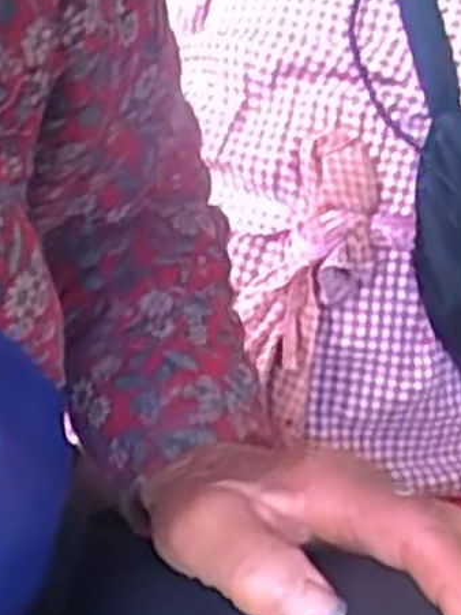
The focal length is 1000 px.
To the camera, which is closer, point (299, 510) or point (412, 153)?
point (299, 510)

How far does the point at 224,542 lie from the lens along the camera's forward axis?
0.952 ft

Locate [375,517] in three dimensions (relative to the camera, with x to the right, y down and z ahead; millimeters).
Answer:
(42, 61, 288)

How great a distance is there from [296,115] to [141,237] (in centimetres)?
37.4

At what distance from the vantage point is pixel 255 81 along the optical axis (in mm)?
783

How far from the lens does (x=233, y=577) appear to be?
0.284 meters

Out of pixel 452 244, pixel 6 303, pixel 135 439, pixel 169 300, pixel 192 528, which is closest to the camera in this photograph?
pixel 6 303

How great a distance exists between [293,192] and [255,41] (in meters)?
0.120

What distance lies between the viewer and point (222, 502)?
11.91 inches

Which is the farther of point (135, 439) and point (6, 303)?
point (135, 439)

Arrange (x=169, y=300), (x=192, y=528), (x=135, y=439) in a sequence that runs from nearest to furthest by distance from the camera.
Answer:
(x=192, y=528)
(x=135, y=439)
(x=169, y=300)

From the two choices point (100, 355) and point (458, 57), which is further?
point (458, 57)

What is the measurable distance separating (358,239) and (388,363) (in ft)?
0.329

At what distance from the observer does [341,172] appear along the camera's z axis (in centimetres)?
75.7

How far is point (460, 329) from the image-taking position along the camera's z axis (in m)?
0.764

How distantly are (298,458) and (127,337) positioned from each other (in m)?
0.101

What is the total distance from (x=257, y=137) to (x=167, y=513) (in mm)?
506

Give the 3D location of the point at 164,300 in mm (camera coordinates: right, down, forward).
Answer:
(-26, -2, 404)

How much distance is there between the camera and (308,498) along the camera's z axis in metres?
0.302

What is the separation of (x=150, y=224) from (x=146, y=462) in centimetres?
12.3

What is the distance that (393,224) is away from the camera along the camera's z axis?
0.760 metres

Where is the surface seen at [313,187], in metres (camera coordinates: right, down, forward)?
(0.062, -0.088, 0.758)

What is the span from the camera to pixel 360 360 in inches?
30.45
